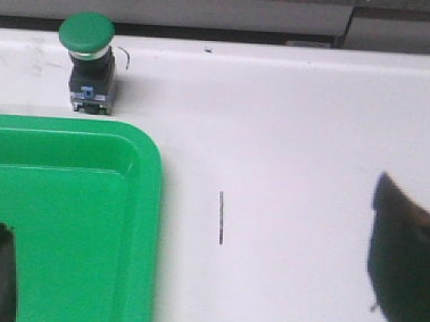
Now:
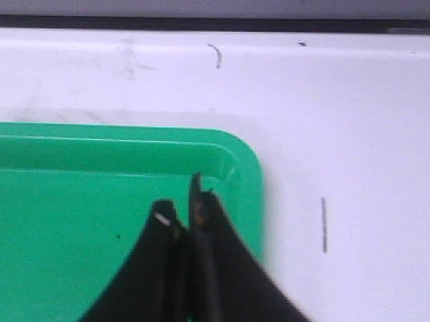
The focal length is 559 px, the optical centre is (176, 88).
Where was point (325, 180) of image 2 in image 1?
[221, 173]
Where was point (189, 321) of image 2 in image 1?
on the gripper
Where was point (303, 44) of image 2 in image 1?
[209, 51]
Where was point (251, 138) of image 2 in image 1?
[153, 134]
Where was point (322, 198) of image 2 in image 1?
[220, 192]
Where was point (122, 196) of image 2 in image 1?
[18, 186]
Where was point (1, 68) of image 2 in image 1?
out of view
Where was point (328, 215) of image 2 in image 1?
[221, 205]
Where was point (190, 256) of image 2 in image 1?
on the gripper
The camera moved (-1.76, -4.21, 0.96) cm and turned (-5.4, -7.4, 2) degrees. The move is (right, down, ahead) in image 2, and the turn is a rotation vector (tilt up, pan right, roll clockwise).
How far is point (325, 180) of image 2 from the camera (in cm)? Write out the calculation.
Match in image 1: (221, 173)
Lens distortion: small
Without the rotation = (221, 173) rotated by (5.4, 7.4, -2) degrees = (296, 118)
Shift in y = 118 - 180 = -62 px
Pixels from centre = 118 - 88 = 30 px
Depth = (focal length * move down - pixels from centre * move ahead) / shift = (559 * (-4.21) - 30 * 0.96) / (-62) = (-2353.39 - 28.8) / (-62) = -2382.19 / (-62) = 38.4 cm
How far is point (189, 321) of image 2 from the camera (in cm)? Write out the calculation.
Match in image 1: it moves with the camera, so can't triangulate
Depth by eye ≈ 10.1 cm
